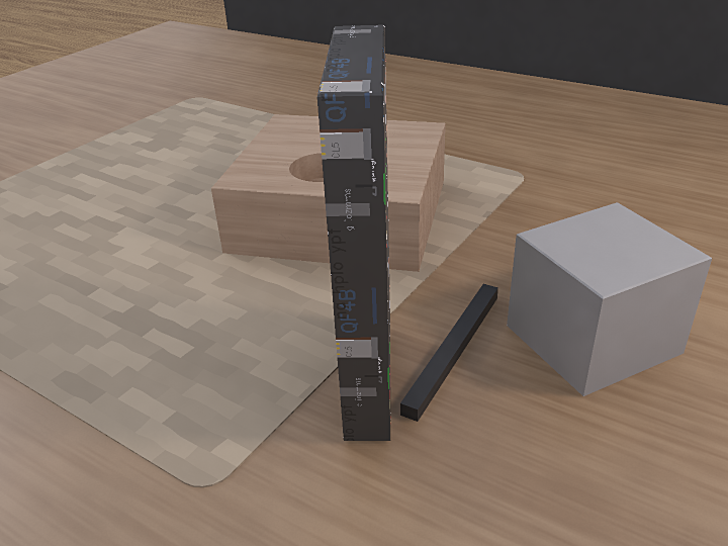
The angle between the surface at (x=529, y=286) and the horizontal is 90 deg.
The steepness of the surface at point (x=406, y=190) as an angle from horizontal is 0 deg.
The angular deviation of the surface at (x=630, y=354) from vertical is 0 deg.
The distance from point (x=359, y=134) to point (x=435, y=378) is 166 millimeters.
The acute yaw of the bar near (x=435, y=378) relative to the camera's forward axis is 30 deg.
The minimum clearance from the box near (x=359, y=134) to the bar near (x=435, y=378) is 5 millimeters.
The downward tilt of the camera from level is 35 deg.
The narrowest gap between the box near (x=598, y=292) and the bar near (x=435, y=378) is 15 millimeters.
